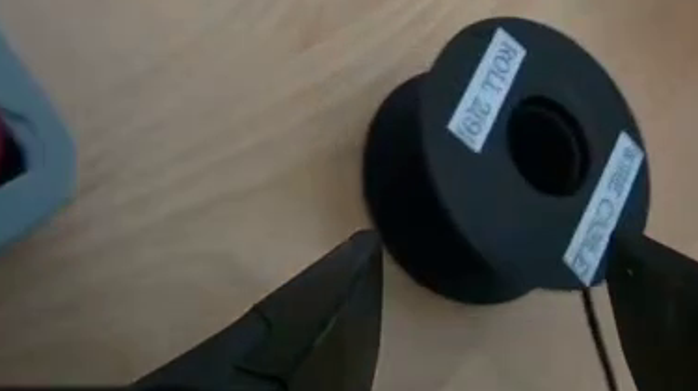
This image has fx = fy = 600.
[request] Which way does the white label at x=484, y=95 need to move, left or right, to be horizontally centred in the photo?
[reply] Left
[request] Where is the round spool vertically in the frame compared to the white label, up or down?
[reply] Down
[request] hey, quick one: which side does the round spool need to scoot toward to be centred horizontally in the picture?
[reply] Left
